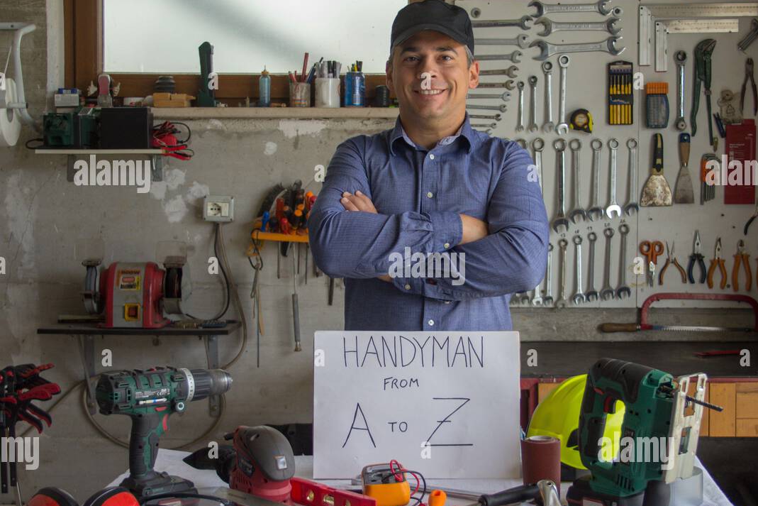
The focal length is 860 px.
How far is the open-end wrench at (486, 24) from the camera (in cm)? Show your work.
Opposite edges: (472, 22), (533, 22)
Real size parallel to the image plane ≈ 28.3 cm
Size in pixels = 533 − 472 = 61 px
Distance from the camera = focal length × real size ÷ size in pixels = 860 × 28.3 ÷ 61 = 399.0 cm
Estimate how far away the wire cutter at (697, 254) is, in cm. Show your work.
Opposite edges: (697, 230), (696, 283)
Real size parallel to the image plane ≈ 24.8 cm
Size in pixels = √((697 − 696)² + (283 − 230)²) = 53 px
Distance from the camera = focal length × real size ÷ size in pixels = 860 × 24.8 ÷ 53 = 402.4 cm
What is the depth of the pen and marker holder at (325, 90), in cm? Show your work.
Opposite edges: (327, 77), (327, 108)
Real size parallel to the image plane ≈ 14.4 cm
Size in pixels = 108 − 77 = 31 px
Distance from the camera = focal length × real size ÷ size in pixels = 860 × 14.4 ÷ 31 = 399.5 cm
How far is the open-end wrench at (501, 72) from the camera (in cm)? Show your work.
Opposite edges: (479, 71), (517, 71)
Real size parallel to the image plane ≈ 17.7 cm
Size in pixels = 517 − 479 = 38 px
Distance from the camera = focal length × real size ÷ size in pixels = 860 × 17.7 ÷ 38 = 400.6 cm
